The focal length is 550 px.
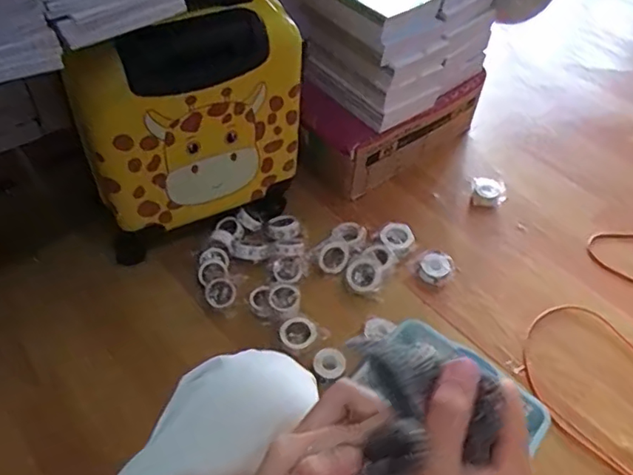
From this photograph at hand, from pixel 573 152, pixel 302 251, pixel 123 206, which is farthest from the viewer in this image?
pixel 573 152

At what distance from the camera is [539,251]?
1.105 meters

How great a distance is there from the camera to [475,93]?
1227mm

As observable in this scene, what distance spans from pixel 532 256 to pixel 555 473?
429mm

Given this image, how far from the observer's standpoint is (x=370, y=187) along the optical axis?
47.47 inches

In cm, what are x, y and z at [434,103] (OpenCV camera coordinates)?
(24.6, -27.8, 114.5)

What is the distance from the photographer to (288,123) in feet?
3.108

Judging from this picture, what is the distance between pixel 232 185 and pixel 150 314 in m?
0.291

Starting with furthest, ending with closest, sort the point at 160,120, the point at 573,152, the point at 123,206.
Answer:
the point at 573,152
the point at 123,206
the point at 160,120

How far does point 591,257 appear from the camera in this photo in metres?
1.103

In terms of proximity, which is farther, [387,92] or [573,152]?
[573,152]

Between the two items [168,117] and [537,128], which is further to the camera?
[537,128]

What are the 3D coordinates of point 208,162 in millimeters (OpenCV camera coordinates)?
(-183, -127, 928)

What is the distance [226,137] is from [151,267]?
30.9 centimetres

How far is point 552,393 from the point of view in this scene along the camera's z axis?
91.5 centimetres

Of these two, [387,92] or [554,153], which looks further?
[554,153]

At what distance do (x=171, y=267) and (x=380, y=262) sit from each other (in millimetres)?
395

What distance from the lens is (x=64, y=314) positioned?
101.2 centimetres

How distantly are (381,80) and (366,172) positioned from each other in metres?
0.194

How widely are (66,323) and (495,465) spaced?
0.920 meters

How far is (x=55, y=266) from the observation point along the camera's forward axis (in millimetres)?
1050

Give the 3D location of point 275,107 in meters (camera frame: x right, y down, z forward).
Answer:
(-0.068, -0.215, 0.910)

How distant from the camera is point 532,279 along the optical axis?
105.2cm
